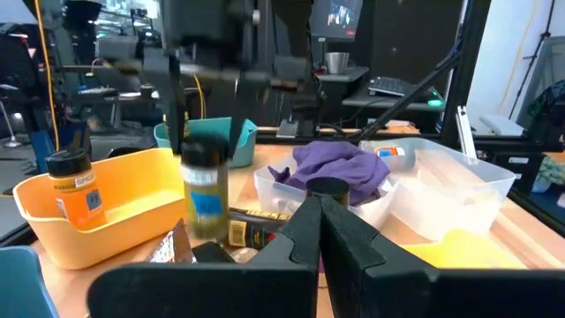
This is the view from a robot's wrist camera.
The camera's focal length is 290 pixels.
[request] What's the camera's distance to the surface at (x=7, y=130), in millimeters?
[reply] 3267
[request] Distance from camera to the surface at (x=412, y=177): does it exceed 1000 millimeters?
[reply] no
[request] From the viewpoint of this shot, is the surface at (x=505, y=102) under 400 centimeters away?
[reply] yes
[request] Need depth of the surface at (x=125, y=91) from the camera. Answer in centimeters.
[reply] 211.7
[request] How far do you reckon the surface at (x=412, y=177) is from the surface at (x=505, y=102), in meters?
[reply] 2.776
